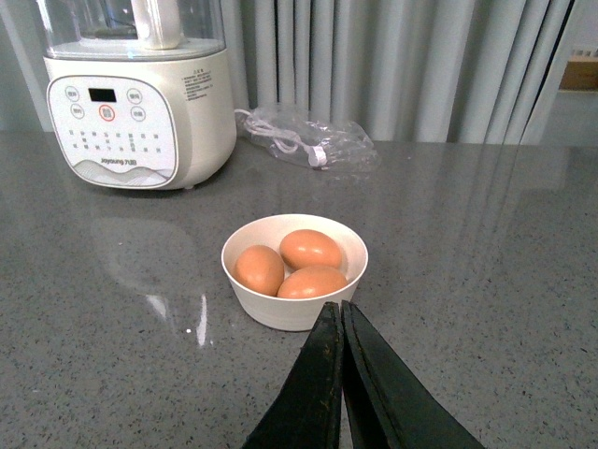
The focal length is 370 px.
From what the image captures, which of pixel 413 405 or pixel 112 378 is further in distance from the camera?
pixel 112 378

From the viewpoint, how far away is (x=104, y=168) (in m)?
0.450

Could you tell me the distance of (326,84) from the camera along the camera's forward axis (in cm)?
64.8

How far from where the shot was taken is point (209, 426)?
0.745 ft

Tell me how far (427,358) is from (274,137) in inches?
17.72

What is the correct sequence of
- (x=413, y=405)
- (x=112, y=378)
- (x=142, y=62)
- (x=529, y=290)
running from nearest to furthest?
(x=413, y=405) < (x=112, y=378) < (x=529, y=290) < (x=142, y=62)

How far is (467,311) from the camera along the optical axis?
31.3 cm

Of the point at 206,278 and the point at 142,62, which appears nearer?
the point at 206,278

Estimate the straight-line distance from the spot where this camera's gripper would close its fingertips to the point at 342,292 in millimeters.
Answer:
169

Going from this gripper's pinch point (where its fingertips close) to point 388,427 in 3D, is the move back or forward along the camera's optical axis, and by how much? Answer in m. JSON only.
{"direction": "back", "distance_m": 0.039}

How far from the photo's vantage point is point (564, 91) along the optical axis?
667mm

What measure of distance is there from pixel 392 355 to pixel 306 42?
0.628m

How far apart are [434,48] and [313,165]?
29.9 cm

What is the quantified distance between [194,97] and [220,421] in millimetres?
348

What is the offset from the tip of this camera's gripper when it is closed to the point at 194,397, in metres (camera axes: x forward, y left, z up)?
(0.143, 0.077, -0.088)

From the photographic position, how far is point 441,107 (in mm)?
667

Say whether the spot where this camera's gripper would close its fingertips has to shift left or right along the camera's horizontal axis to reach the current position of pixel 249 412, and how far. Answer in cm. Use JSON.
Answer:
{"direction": "left", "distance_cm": 4.0}

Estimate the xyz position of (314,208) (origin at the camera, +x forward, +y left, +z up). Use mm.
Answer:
(469, -18, 26)

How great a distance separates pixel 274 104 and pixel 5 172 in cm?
43.2

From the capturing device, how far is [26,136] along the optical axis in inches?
27.64

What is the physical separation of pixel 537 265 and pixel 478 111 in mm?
395

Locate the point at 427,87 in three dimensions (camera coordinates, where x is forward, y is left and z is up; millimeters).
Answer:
(662, -228, 254)

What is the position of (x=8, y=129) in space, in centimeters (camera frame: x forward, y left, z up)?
(74.4, 58.8, 20.1)

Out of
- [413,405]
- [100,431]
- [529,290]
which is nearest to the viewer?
[413,405]

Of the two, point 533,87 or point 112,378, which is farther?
point 533,87

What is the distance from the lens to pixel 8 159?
1.970ft

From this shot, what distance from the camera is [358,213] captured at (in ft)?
1.503
